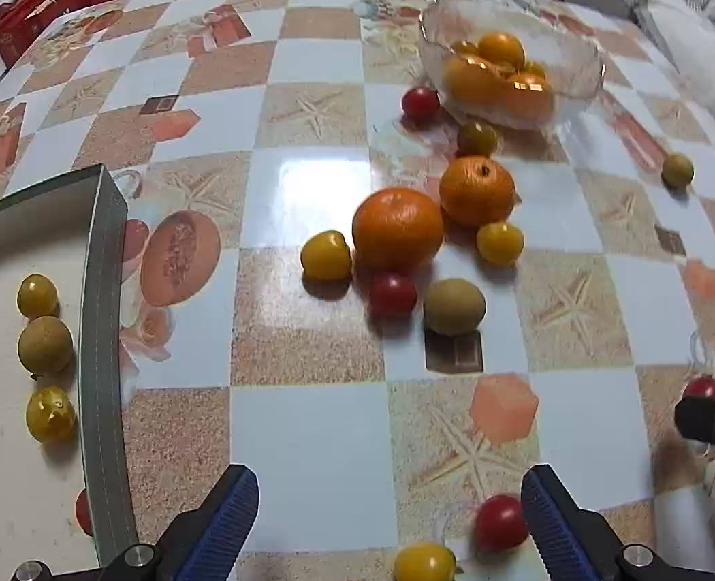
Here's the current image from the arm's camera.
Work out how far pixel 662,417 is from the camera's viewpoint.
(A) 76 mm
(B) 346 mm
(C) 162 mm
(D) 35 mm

(C)

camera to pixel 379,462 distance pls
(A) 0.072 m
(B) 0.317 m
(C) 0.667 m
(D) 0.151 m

(D)

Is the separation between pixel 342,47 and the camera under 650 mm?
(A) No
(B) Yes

(B)

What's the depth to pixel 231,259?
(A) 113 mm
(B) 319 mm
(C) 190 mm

(C)

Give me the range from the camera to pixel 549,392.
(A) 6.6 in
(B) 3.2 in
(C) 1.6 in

(A)

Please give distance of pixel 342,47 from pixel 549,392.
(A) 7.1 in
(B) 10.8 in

(B)

